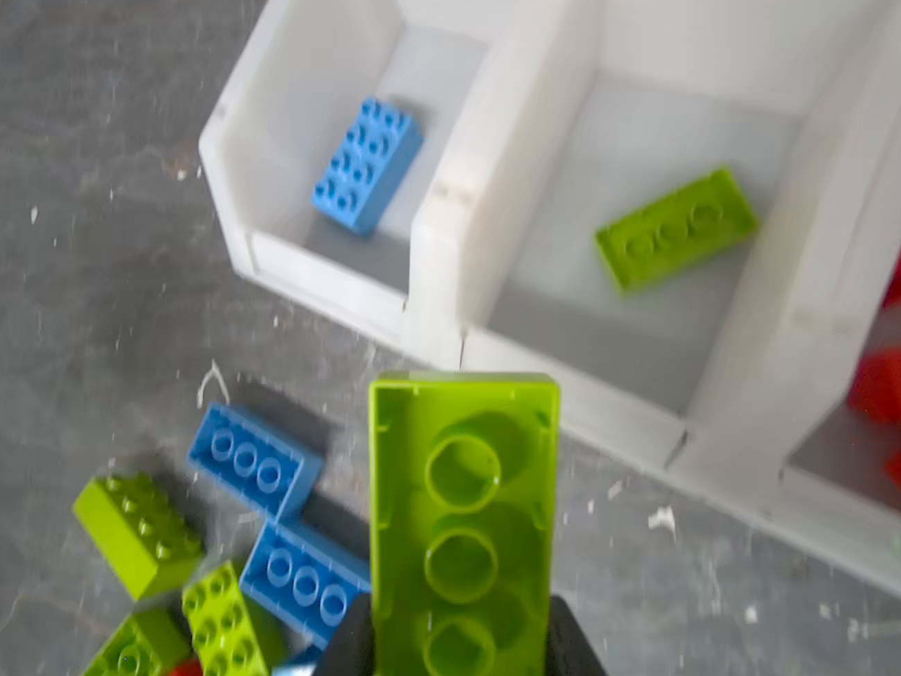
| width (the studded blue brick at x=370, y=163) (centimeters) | 3.8 |
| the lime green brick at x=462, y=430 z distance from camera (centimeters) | 7.9 |
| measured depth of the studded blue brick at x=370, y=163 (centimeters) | 24.5 |
